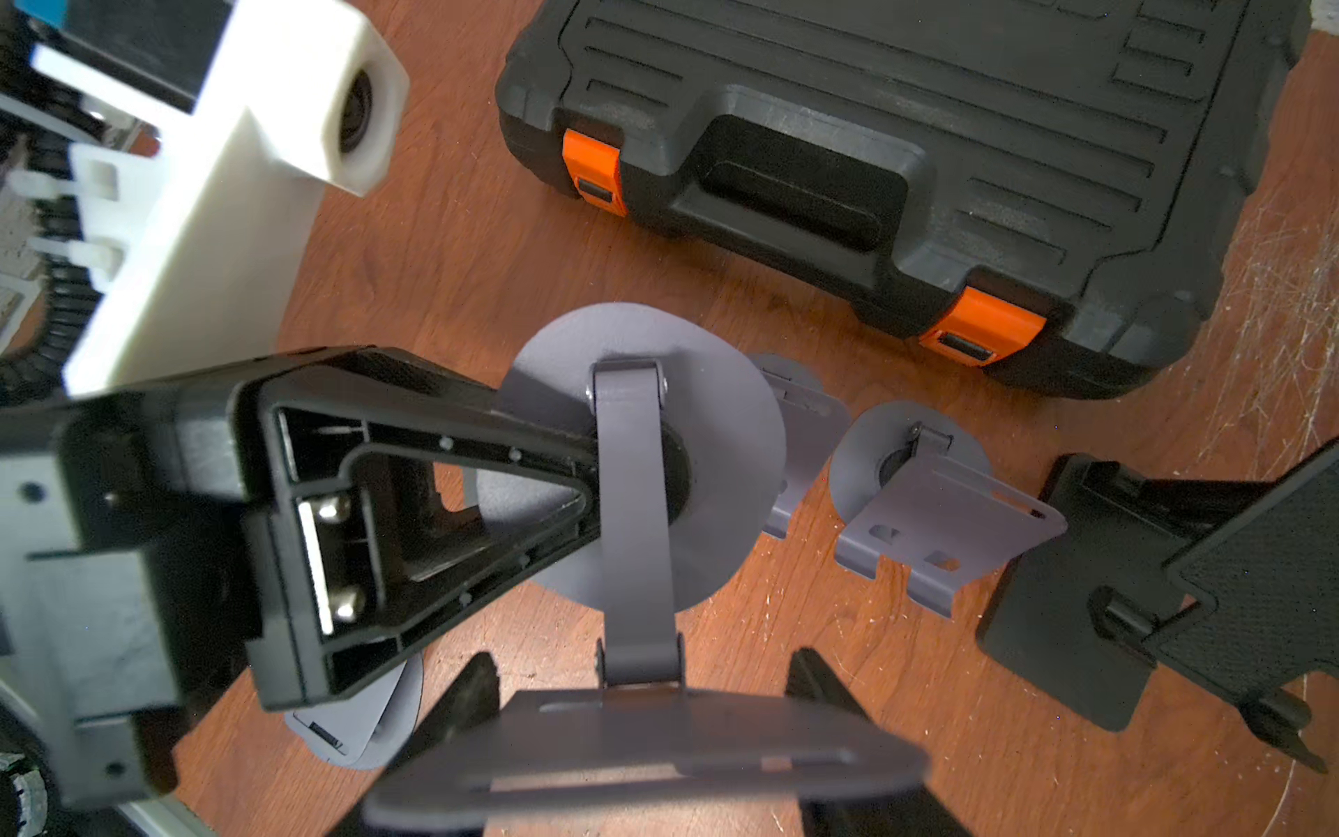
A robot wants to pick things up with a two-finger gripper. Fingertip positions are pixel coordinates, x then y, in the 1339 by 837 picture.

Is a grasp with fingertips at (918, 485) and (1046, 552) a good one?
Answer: No

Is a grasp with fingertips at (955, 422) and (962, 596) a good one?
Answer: Yes

